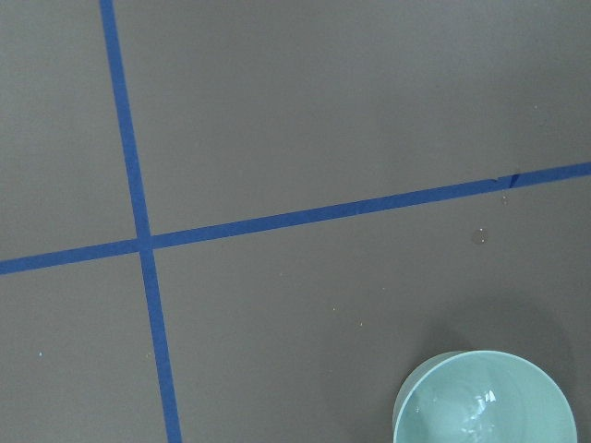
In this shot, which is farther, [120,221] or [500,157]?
[500,157]

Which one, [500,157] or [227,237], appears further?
[500,157]

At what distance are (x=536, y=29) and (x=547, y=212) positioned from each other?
0.518 ft

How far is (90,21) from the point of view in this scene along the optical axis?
336 millimetres

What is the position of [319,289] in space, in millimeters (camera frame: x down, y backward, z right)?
(52, -337, 19)

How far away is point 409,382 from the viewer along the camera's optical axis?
0.333 m

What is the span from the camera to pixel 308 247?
13.31 inches

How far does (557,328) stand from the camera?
1.153 ft

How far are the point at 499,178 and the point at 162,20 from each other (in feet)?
0.988

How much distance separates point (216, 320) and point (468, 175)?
23.4 centimetres

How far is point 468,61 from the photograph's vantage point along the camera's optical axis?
0.359 metres

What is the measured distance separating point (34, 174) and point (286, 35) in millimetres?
225

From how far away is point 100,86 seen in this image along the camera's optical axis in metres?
0.334

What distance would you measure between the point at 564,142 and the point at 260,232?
0.267 m

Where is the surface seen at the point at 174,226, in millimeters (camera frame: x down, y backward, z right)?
(2, -332, -94)

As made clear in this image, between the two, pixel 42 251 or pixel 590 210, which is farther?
pixel 590 210

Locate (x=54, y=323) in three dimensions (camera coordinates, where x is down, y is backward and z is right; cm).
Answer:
(7.5, -32.1, -18.1)

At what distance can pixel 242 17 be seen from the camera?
0.344 metres

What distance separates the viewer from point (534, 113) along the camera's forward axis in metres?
0.361

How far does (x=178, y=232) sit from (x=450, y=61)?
26.2cm

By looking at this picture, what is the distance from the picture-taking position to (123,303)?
32.6 centimetres
